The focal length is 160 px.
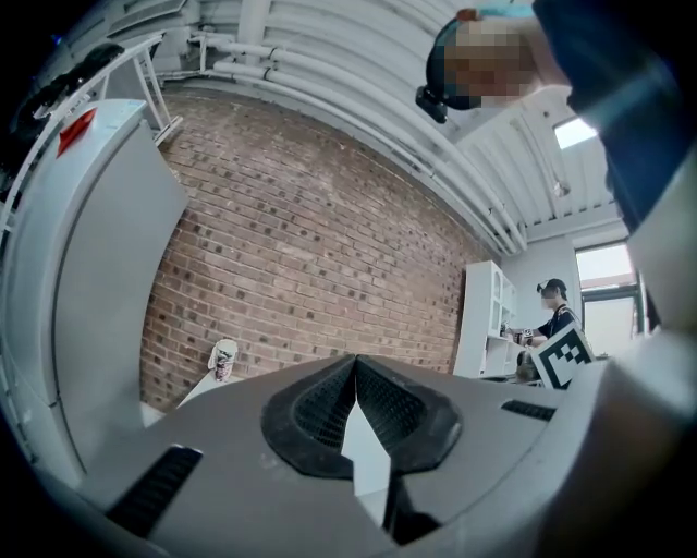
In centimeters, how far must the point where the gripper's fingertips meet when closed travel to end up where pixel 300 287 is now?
76.1

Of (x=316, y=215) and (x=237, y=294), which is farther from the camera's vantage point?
(x=316, y=215)

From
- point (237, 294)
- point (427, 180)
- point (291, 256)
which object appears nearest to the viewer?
point (237, 294)

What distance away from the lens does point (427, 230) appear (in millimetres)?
1301

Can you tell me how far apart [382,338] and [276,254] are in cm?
79.4

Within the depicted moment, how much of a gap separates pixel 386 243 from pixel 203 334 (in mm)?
1162

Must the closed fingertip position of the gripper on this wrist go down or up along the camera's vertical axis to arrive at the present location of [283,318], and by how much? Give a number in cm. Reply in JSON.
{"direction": "down", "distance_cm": 15.7}

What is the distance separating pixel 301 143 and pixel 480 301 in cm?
186.1

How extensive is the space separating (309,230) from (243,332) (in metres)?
0.627

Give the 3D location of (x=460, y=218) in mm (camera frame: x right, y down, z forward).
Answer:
(1219, -656, 1613)

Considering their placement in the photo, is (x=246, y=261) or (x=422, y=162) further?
(x=422, y=162)

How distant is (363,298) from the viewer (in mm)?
964

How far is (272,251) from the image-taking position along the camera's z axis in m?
0.779

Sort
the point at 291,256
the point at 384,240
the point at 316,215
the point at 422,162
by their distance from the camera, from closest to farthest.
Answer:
1. the point at 291,256
2. the point at 316,215
3. the point at 384,240
4. the point at 422,162

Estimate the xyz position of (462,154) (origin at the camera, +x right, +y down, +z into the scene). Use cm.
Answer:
(89.0, -99.1, 100.0)

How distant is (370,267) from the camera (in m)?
1.011

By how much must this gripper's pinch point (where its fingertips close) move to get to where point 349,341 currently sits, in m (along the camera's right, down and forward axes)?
(-0.027, 0.318, 0.785)

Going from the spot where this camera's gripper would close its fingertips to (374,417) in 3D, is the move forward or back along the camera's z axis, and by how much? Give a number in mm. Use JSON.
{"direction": "back", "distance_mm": 28}

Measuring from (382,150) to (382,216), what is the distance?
67.8cm

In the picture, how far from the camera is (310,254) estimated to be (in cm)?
86.2

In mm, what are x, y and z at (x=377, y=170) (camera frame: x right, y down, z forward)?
(196, -830, 1151)

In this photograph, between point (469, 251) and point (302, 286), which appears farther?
point (469, 251)

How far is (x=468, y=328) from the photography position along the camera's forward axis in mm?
1225

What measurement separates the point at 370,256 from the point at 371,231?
0.172 meters

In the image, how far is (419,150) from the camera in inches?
41.78

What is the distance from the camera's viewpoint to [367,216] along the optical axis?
3.445 feet

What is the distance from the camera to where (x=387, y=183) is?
1.174 m
